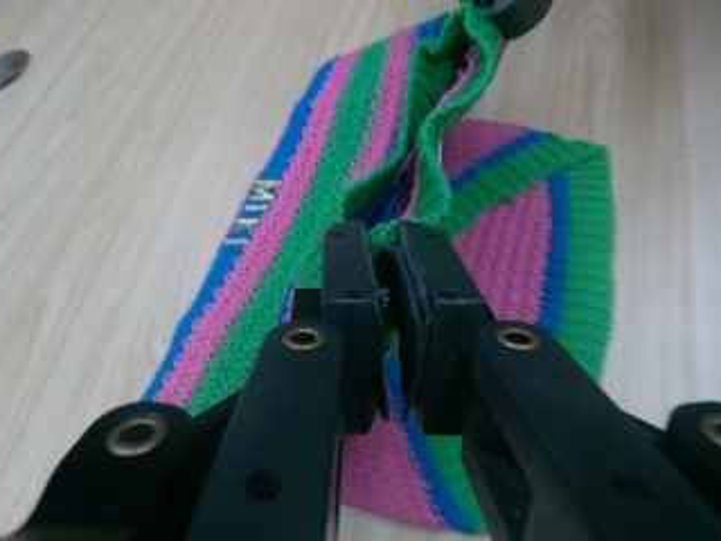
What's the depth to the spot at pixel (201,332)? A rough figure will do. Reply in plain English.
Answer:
Looking through the camera, the spot at pixel (201,332) is about 197 millimeters away.
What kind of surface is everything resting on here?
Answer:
On a light wood-grain surface
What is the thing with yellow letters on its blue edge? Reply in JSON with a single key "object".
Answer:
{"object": "striped knitted fabric"}
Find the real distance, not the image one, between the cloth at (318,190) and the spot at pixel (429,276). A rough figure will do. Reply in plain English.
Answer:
Going straight from the cloth at (318,190) to the spot at pixel (429,276) covers 137 millimeters.
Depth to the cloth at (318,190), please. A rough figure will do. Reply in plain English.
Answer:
The camera sees the cloth at (318,190) at a depth of 216 millimeters.
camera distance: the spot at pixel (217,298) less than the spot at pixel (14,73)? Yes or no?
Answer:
yes
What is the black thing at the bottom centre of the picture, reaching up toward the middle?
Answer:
It is a black two-fingered gripper.
